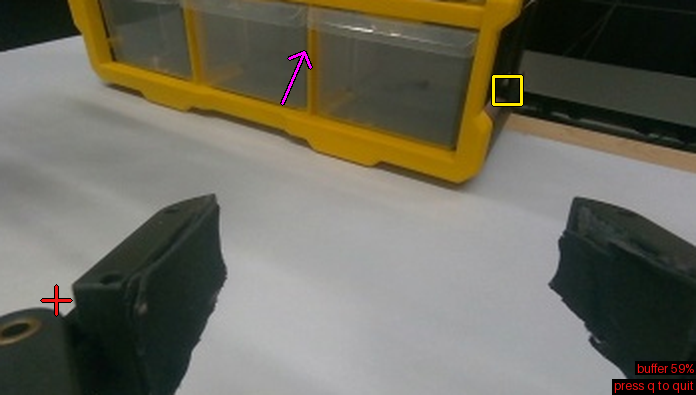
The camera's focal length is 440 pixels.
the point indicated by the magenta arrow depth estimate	0.320 m.
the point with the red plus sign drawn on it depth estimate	0.207 m.
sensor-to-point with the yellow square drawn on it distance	0.327 m.
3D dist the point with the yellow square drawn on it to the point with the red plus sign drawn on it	0.315 m.
